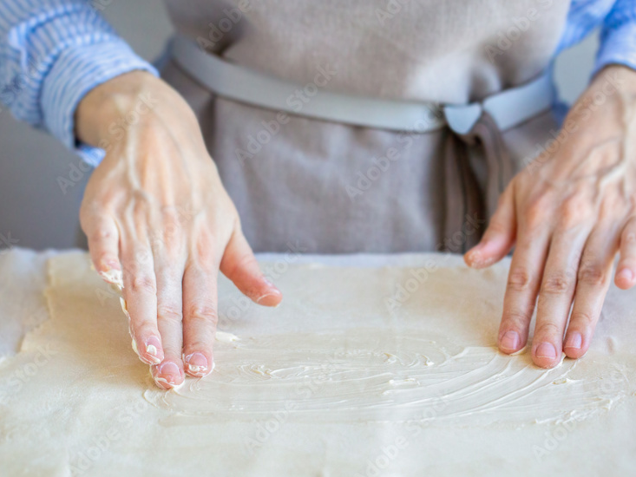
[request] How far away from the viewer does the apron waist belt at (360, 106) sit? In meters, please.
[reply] Roughly 0.693 m.
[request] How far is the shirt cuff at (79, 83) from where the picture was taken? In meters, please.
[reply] Roughly 0.643 m.
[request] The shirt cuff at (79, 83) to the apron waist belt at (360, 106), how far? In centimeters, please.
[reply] Roughly 19.7 cm.
